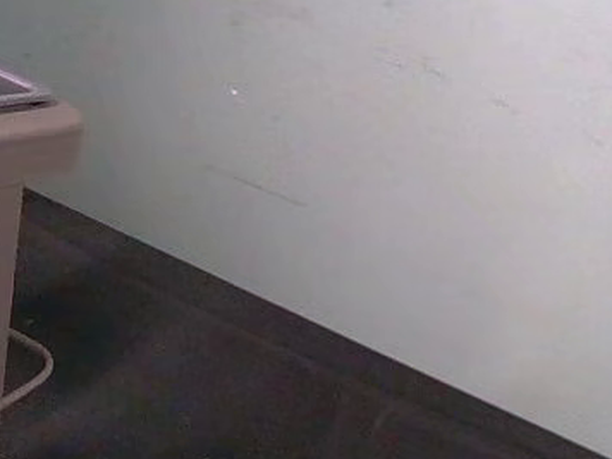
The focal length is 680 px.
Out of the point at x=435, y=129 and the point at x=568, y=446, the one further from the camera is the point at x=435, y=129.
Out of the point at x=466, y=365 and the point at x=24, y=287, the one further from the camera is the point at x=466, y=365.
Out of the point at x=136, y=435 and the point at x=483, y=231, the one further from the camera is the point at x=483, y=231.
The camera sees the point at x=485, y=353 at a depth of 0.719 m.
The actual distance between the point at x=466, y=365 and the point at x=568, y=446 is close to 0.354 m.
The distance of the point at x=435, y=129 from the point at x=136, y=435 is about 0.460 m.
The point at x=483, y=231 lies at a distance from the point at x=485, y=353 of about 0.139 m.
